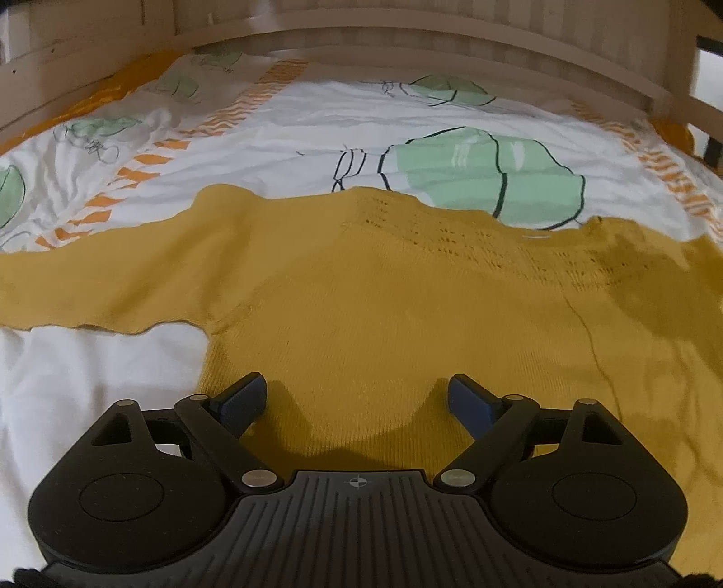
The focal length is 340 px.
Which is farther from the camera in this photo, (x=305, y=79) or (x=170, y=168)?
(x=305, y=79)

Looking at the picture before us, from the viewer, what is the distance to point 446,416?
0.417ft

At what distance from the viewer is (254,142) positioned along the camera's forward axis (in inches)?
14.43

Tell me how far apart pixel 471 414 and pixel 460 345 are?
0.160 ft

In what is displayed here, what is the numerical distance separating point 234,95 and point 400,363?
720 millimetres

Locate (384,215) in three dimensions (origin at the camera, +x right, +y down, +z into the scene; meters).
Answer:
(0.019, -0.063, 0.239)

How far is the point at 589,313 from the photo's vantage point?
16.5cm

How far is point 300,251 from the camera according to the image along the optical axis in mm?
202

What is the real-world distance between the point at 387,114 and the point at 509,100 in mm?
372

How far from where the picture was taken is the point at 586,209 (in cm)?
26.4

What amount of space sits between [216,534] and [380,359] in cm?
10.9

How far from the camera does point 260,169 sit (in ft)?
0.98

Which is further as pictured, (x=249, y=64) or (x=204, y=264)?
(x=249, y=64)

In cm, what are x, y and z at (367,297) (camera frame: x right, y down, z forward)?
(0.5, -0.3, 17.3)

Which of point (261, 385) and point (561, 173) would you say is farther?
point (561, 173)

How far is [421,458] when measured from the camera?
4.48 inches

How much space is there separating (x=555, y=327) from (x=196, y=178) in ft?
1.11

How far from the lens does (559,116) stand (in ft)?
1.92

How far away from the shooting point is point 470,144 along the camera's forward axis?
13.77 inches

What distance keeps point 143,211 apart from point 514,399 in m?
0.32

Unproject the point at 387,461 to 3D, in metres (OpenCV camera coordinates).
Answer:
(0.011, 0.058, 0.113)

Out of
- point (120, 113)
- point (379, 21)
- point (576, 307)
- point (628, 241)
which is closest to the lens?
point (576, 307)

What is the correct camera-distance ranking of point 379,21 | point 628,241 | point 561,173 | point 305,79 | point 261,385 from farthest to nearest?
point 379,21, point 305,79, point 561,173, point 628,241, point 261,385
